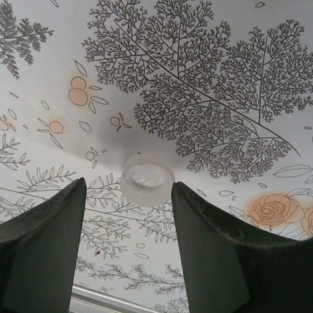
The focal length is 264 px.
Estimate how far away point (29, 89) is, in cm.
14.7
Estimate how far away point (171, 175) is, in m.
0.165
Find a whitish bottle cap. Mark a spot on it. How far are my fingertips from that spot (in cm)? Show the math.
Where the fingertips would meet: at (128, 185), depth ≈ 14.9 cm
Whitish bottle cap: at (146, 181), depth ≈ 16.9 cm
Forward = object depth − fingertip depth = 16.9 − 14.9 = 2.0 cm
Right of the fingertips ≈ 1.1 cm
Down from the fingertips ≈ 0.0 cm
Total distance = √(forward² + right² + down²) = √(2.0² + 1.1² + 0.0²) = 2.3 cm
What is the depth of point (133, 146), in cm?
15.8
